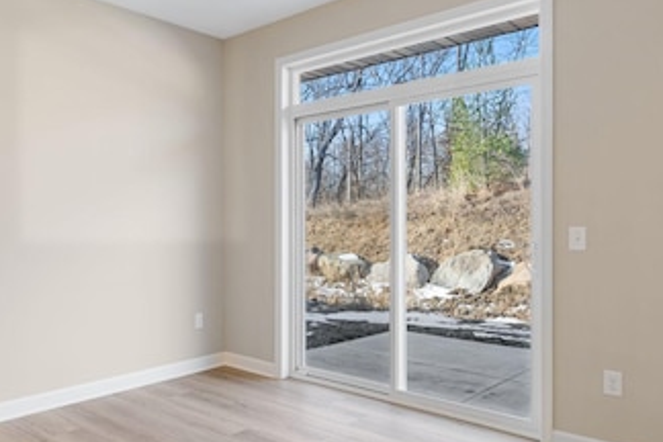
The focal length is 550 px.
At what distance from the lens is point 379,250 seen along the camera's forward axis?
12.7ft

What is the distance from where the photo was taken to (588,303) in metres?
3.05

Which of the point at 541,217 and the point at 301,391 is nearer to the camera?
the point at 541,217

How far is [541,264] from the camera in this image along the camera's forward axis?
318cm

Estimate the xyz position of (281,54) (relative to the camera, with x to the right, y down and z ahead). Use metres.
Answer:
(-0.41, -1.27, 4.24)

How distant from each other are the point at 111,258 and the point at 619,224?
297 cm

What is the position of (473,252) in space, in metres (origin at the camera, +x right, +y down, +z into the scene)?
(0.81, 0.19, 3.52)

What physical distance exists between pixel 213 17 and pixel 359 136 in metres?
1.41

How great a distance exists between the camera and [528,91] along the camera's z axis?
3.33 meters

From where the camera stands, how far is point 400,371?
146 inches

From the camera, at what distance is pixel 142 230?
12.6 ft

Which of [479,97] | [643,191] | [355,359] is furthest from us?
[355,359]

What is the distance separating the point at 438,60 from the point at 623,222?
1404 mm

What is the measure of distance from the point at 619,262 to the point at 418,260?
1.10m

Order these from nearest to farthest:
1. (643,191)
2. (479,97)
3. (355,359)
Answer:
(643,191) < (479,97) < (355,359)

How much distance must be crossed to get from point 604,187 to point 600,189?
0.02 meters

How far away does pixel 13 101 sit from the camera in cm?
306

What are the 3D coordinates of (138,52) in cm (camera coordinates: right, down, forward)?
(-142, -123, 385)

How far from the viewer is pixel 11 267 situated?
120 inches

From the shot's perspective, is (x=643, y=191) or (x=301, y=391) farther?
(x=301, y=391)

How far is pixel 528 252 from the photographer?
331cm

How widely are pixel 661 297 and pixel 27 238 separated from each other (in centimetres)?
338

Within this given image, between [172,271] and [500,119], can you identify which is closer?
[500,119]
